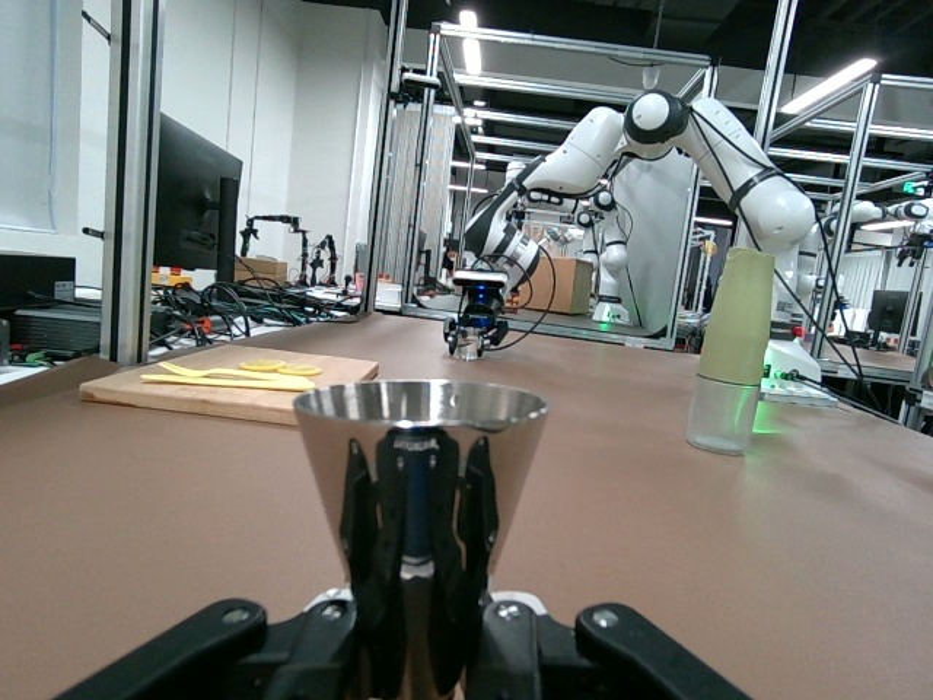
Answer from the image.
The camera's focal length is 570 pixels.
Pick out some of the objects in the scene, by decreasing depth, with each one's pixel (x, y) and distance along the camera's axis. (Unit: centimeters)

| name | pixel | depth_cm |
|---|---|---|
| black computer monitor | [197, 193] | 133.8 |
| black electronic box | [26, 280] | 74.3 |
| clear plastic cup | [722, 414] | 65.0 |
| yellow utensil | [283, 384] | 62.6 |
| wooden cutting board | [126, 387] | 55.9 |

